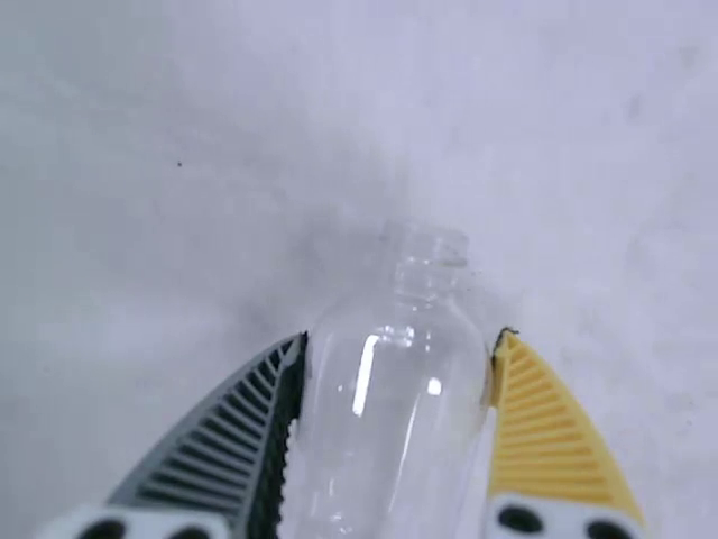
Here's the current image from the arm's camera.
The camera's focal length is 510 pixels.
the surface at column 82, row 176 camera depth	13 cm
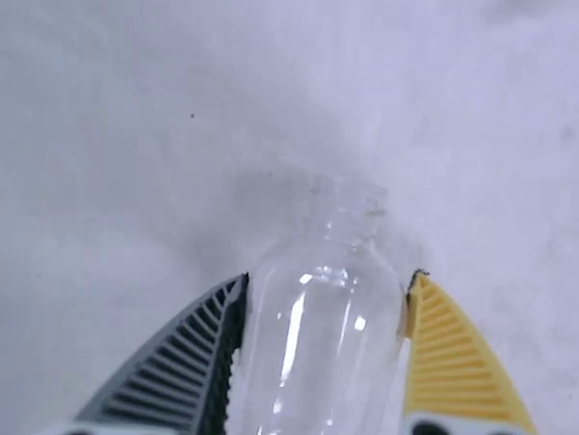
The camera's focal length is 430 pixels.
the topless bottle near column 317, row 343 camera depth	13 cm
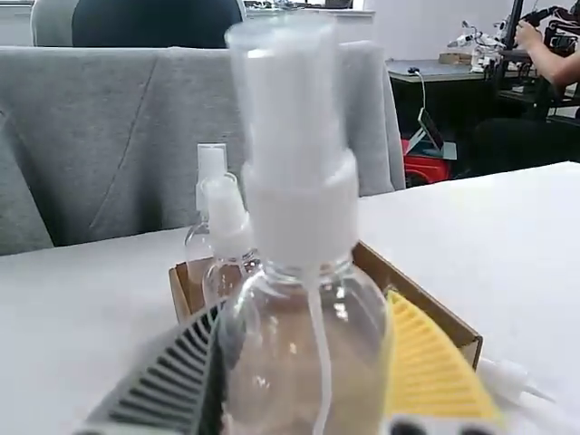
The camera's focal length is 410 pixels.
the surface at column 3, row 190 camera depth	45 cm
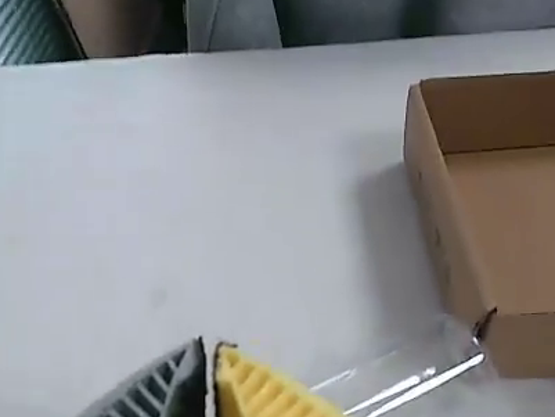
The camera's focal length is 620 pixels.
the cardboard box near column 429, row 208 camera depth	33 cm
